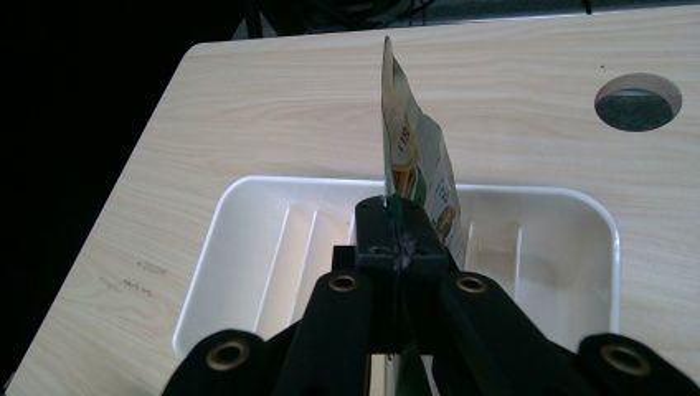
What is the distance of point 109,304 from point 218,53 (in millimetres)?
344

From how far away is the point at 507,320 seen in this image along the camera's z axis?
2.37 inches

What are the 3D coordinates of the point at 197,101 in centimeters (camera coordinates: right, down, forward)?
(-20.0, -12.9, 47.1)

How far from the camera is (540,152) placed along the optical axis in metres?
0.265

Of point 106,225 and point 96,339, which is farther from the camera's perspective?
point 106,225

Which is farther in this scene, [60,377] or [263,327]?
[60,377]

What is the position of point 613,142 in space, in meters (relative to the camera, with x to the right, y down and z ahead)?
(0.185, -0.039, 0.248)

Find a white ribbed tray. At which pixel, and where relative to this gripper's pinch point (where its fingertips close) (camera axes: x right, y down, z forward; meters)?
(240, 248), offset (-0.088, 0.027, 0.147)

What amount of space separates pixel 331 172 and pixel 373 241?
0.258m

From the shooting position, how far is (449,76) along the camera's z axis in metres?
0.322

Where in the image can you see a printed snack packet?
[418, 169]

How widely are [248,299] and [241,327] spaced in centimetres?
2.0

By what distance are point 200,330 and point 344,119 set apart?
22.5cm

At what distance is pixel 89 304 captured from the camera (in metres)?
0.412

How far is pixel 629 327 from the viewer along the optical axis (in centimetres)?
20.8

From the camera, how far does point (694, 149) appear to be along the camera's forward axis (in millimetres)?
228

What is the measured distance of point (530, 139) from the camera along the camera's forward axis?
27.2 centimetres

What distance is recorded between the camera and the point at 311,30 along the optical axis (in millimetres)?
1446
